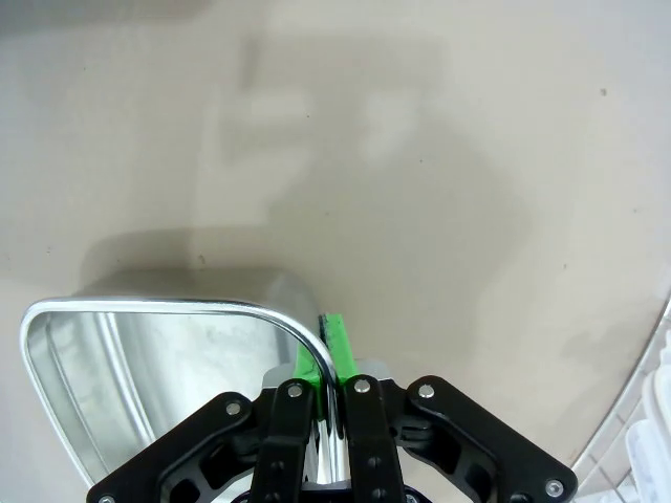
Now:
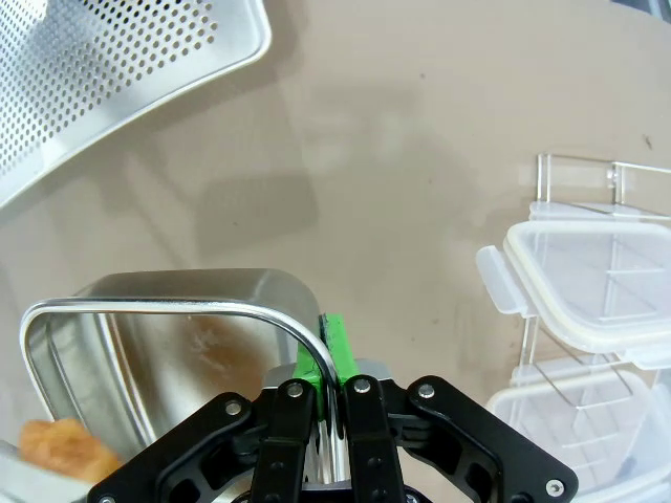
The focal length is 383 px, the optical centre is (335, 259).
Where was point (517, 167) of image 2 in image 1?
[661, 269]
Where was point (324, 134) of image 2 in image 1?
[425, 134]
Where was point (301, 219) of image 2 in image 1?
[335, 283]
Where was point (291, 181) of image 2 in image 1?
[336, 209]
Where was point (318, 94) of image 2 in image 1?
[434, 53]
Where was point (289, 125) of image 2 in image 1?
[362, 94]
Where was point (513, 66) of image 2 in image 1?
out of view
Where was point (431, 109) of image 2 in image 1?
[602, 150]
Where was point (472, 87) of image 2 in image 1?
[654, 137]
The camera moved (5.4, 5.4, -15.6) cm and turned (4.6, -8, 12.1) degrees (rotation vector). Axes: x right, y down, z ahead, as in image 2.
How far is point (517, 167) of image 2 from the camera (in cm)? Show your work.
In image 1: (661, 269)
Lens distortion: too large to triangulate
Depth by eye ≈ 29.1 cm
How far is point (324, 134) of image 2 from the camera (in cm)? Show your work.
In image 1: (425, 134)
Lens distortion: too large to triangulate
Depth by eye ≈ 29.7 cm
